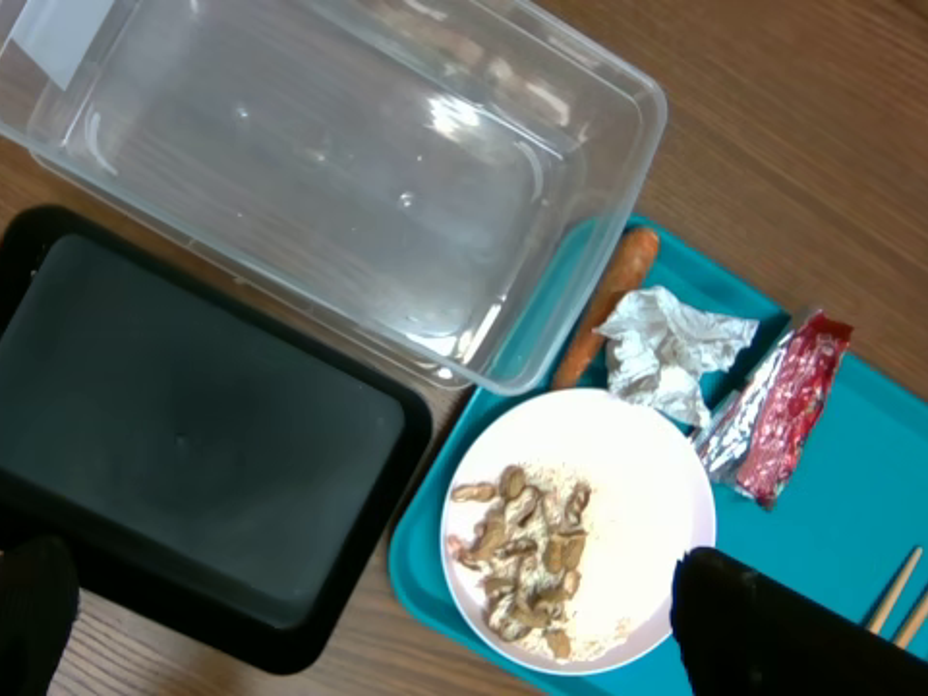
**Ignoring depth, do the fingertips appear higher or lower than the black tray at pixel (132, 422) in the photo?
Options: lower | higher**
lower

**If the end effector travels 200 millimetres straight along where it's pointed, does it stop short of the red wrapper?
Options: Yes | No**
Yes

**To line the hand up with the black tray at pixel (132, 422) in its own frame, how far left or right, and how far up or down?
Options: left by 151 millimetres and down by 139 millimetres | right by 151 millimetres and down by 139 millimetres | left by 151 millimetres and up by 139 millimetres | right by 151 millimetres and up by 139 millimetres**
left by 151 millimetres and down by 139 millimetres

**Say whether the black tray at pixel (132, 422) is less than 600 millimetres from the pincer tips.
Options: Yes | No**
Yes

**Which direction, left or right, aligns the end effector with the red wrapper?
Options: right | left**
right

